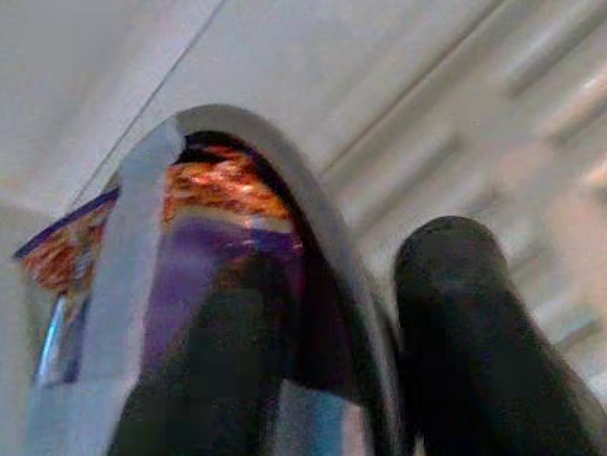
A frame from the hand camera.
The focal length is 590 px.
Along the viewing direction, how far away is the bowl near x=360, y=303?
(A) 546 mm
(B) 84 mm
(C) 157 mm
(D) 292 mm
(B) 84 mm
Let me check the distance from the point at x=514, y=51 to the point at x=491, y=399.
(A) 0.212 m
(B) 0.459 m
(A) 0.212 m
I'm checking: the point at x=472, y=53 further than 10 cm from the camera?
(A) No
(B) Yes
(B) Yes
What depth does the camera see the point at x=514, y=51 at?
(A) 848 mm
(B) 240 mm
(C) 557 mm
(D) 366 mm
(B) 240 mm
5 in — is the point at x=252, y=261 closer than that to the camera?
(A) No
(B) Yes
(B) Yes
